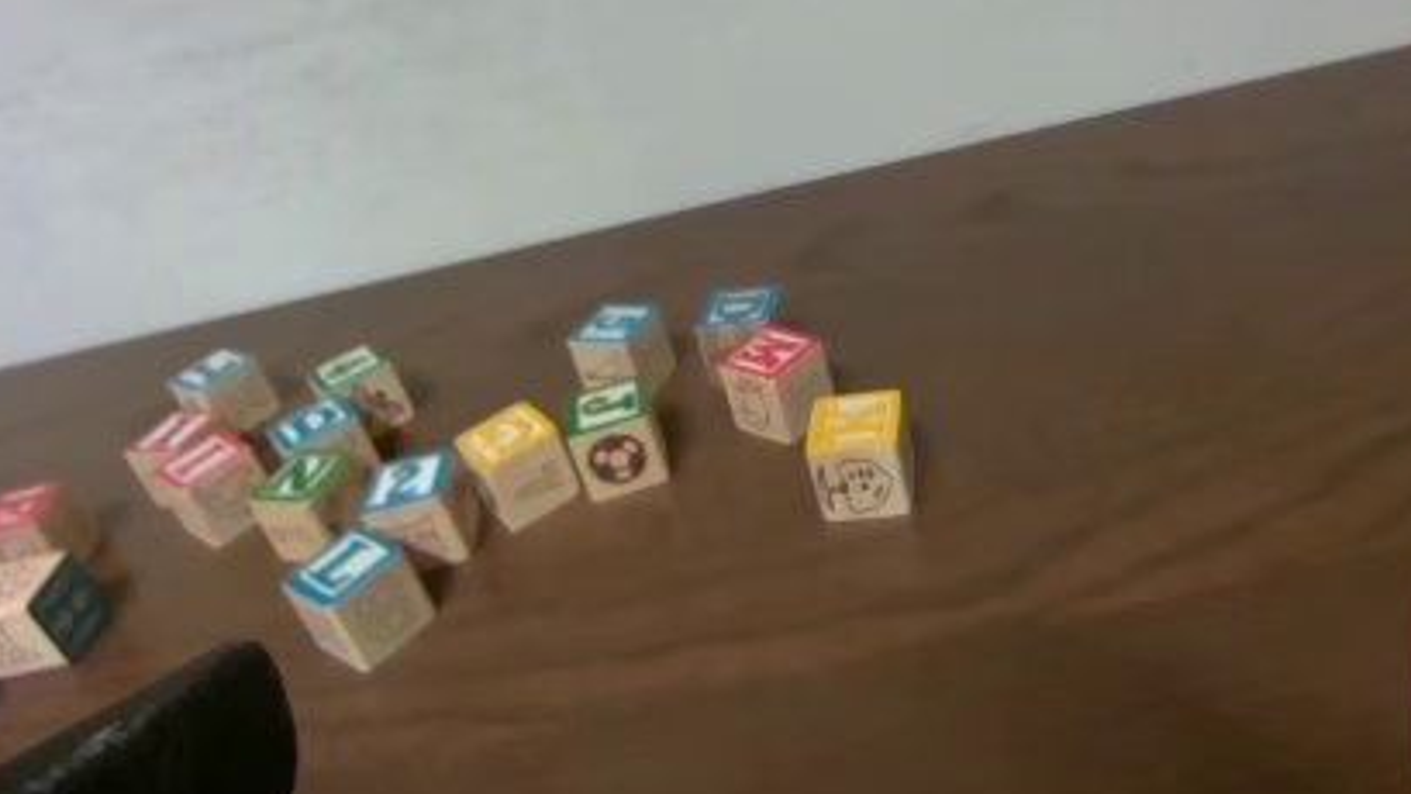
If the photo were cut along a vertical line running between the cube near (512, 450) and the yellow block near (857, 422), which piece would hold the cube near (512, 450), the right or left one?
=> left
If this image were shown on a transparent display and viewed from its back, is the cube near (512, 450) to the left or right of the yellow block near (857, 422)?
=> right
